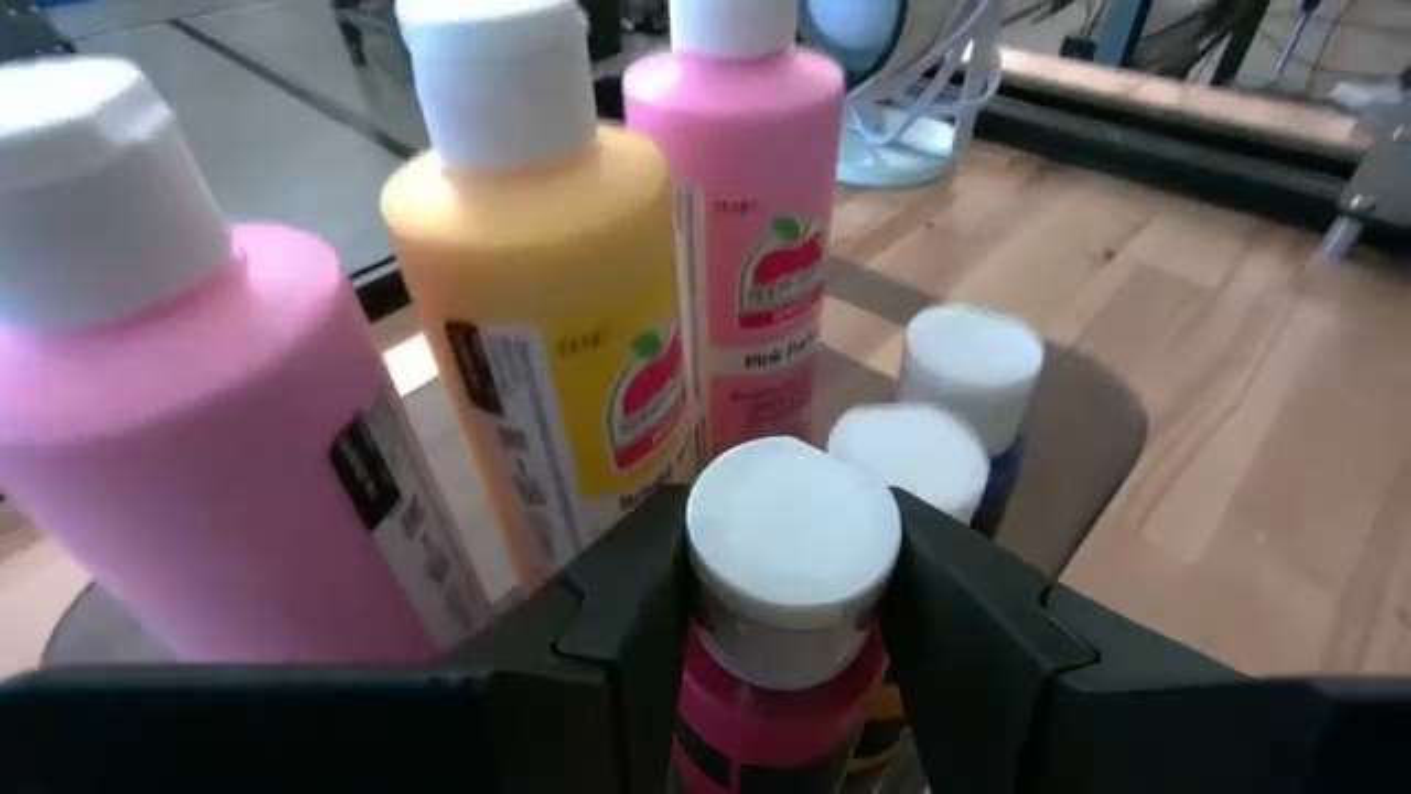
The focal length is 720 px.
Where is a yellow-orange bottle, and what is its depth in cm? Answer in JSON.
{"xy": [541, 331], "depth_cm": 11.4}
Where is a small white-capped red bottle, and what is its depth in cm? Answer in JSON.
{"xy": [788, 550], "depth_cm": 8.4}
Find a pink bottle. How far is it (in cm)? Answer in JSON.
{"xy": [210, 442], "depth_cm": 8.4}
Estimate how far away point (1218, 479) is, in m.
0.247
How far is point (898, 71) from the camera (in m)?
0.346
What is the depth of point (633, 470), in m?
0.142
